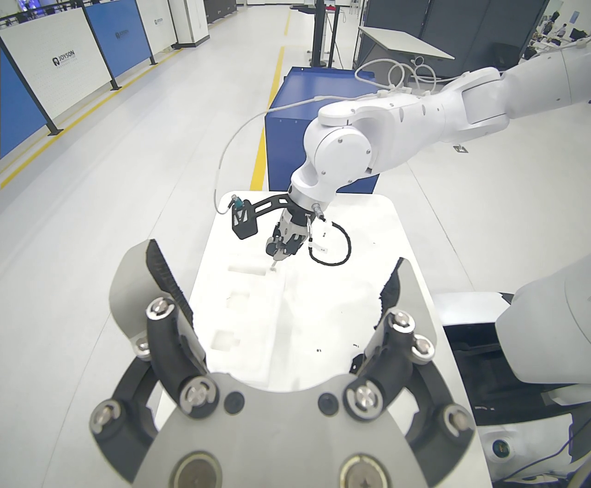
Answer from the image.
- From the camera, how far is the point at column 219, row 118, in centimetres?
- 247.1 cm
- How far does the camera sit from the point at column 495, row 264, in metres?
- 1.357 m
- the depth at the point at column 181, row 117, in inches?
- 99.4 in
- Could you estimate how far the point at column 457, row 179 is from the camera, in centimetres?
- 189.8 cm
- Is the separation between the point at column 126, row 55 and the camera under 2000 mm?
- No
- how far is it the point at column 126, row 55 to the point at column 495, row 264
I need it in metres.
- 5.462 m
